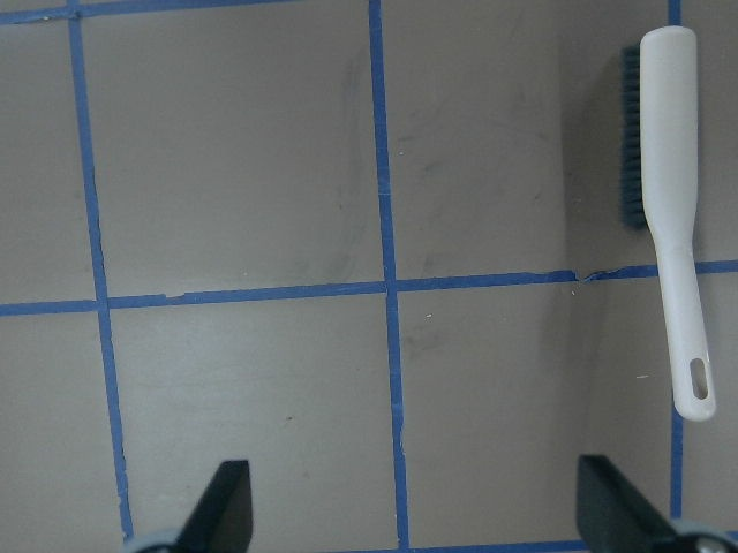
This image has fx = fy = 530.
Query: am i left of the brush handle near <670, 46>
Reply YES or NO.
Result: YES.
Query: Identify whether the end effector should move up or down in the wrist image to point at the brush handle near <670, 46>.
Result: Nudge it up.
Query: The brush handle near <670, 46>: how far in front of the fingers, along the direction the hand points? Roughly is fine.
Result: Looks like 23 centimetres.
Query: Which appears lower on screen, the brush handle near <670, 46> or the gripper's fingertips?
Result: The gripper's fingertips are lower in the image.
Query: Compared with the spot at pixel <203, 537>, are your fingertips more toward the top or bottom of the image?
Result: The fingertips are closer to the top edge than the spot at pixel <203, 537>.
